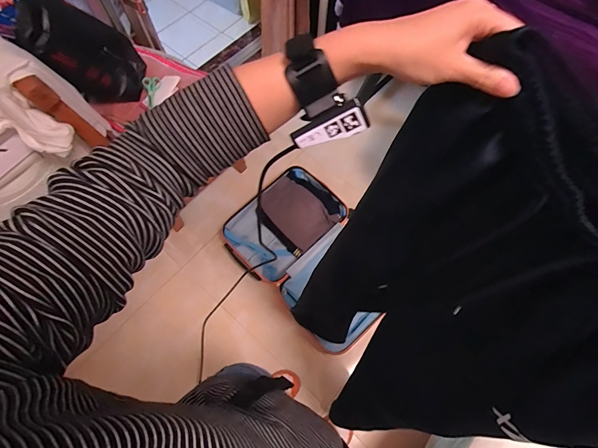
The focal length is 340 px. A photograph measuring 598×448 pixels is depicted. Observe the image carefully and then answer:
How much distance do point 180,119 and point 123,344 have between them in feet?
4.467

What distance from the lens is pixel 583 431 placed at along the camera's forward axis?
33.5 cm

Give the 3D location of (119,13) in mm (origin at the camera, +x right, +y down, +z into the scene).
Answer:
(-737, -865, 1361)

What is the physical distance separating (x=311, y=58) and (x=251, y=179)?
59.09 inches

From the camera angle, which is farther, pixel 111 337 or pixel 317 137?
pixel 111 337

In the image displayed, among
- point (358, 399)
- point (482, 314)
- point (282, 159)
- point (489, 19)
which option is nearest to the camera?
point (489, 19)

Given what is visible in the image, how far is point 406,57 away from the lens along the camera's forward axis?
0.876ft

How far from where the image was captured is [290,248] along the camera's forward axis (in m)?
1.530

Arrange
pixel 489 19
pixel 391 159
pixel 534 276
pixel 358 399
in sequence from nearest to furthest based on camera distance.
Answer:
pixel 489 19 < pixel 534 276 < pixel 391 159 < pixel 358 399

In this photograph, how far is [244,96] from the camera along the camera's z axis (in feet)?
0.889

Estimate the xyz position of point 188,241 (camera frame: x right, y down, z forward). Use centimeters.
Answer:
(-52.5, 8.0, 161.4)

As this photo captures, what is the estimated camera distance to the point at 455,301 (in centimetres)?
41.8

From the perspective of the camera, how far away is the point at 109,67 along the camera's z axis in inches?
42.38

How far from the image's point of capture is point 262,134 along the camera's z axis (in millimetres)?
302

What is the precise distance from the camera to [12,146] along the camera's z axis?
88.6cm

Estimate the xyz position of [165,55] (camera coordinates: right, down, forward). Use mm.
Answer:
(-578, -730, 1440)

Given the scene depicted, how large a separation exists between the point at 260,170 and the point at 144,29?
2.542 ft

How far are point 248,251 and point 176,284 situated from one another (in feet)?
1.153

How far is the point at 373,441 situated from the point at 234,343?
63.9 centimetres

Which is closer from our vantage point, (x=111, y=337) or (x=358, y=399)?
(x=358, y=399)

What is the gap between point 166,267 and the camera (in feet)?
5.087

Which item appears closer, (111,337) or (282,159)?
(111,337)

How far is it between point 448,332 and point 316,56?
0.381 metres
